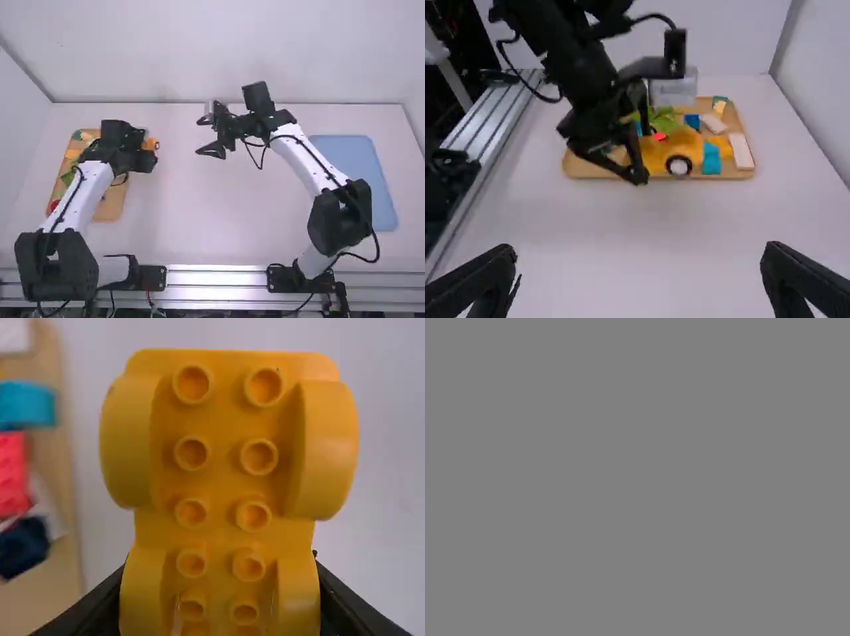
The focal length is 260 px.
How far off is the black-and-white wheel at (x=679, y=166) from the hand's fingertips? 40.2 centimetres
